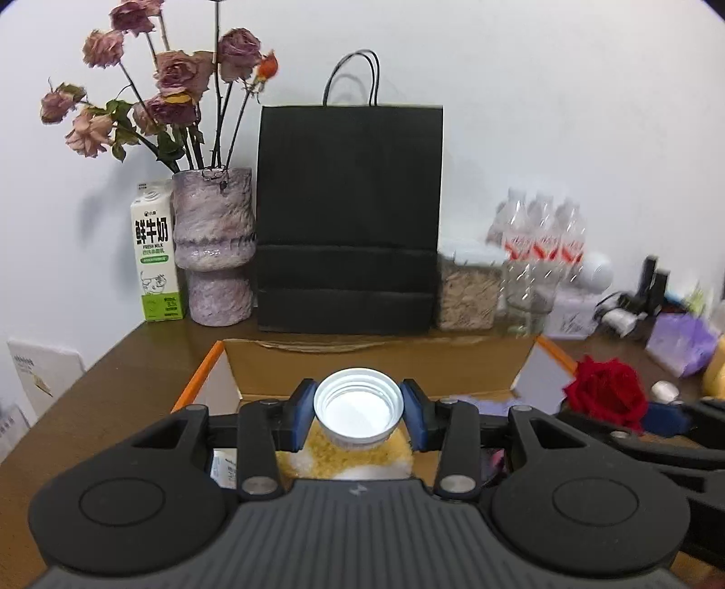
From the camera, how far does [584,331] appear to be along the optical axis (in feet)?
1.579

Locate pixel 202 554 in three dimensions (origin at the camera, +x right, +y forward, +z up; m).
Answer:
(-0.024, 0.037, -0.039)

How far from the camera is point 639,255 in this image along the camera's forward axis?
0.577m

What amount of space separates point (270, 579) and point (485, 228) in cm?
60.6

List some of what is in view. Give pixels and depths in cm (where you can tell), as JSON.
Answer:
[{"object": "white-capped jar", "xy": [358, 408], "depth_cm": 12.9}, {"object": "desk", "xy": [113, 385], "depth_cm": 32.8}, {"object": "open cardboard box", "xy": [363, 363]}]

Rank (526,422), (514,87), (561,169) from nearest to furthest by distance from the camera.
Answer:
(526,422)
(514,87)
(561,169)

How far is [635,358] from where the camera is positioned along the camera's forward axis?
41.0cm

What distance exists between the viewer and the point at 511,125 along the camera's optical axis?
1.634 feet

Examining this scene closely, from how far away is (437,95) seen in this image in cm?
48.4

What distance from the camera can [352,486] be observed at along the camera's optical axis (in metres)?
0.059

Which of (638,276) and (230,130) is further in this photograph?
(638,276)

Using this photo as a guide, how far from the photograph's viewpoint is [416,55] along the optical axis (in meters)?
0.458

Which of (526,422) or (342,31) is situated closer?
(526,422)

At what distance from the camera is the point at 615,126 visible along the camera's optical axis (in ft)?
1.571

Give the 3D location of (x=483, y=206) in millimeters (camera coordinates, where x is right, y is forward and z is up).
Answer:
(218, 552, 169)

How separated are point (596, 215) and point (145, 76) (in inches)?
37.03

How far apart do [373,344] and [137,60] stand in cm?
70.0

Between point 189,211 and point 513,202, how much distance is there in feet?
1.681
